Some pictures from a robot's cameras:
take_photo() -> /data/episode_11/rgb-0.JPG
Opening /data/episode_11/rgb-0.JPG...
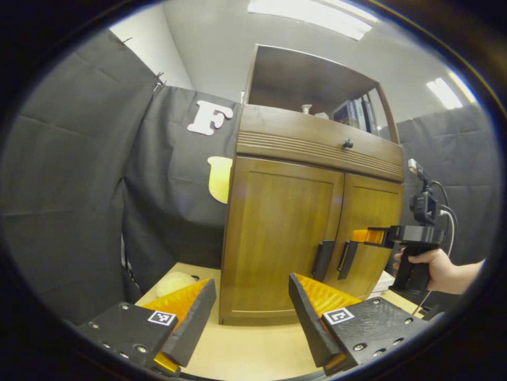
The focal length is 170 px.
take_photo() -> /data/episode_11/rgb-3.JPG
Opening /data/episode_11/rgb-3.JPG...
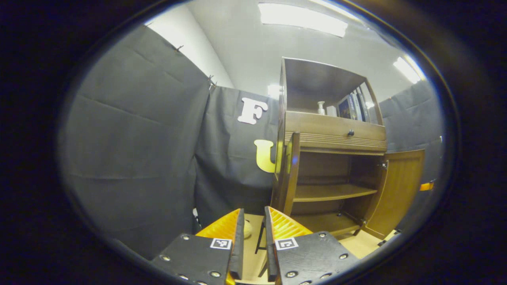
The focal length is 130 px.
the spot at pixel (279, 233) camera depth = 63mm.
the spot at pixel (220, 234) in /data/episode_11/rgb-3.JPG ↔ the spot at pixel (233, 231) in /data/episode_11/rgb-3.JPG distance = 9mm.
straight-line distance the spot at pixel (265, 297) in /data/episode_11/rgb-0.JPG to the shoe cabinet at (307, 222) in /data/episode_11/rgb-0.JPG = 190mm.
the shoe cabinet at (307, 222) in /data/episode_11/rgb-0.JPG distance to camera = 273mm.
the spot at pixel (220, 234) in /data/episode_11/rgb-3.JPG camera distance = 60mm.
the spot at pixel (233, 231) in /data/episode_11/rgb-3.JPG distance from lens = 65mm.
